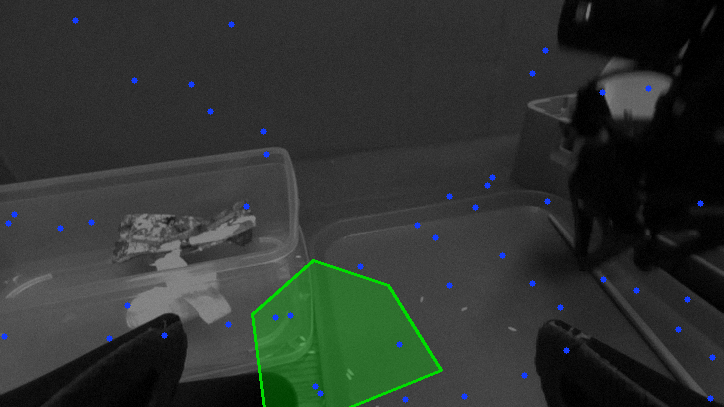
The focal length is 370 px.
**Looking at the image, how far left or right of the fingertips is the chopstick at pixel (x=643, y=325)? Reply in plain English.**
Taken left-right from the claw, the chopstick at pixel (x=643, y=325) is located 8.6 inches right.

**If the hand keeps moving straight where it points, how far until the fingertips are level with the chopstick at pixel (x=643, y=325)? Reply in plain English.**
Along the gripper's pointing direction, the chopstick at pixel (x=643, y=325) lies ahead of the fingertips by 5.6 inches.

